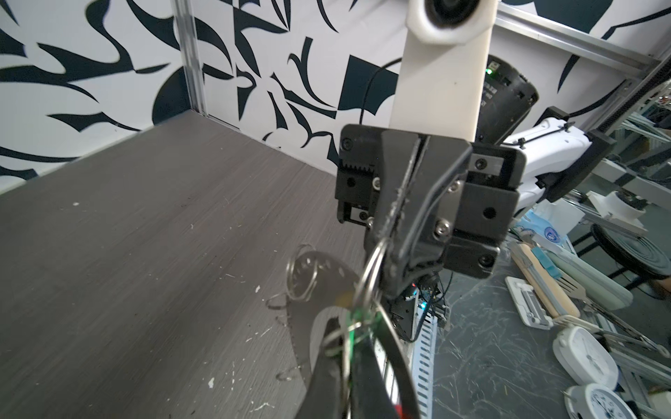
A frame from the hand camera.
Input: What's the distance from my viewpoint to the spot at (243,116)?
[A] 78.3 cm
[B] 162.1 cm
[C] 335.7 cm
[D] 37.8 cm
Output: [A] 78.3 cm
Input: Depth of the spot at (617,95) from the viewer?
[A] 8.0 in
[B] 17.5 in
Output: [B] 17.5 in
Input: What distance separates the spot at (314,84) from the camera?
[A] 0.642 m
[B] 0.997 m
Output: [A] 0.642 m
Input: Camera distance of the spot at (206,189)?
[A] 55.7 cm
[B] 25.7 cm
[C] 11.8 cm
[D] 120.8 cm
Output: [A] 55.7 cm
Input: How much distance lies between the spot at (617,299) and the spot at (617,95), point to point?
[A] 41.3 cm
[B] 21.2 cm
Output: [A] 41.3 cm
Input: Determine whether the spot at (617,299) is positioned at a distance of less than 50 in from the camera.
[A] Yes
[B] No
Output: [A] Yes
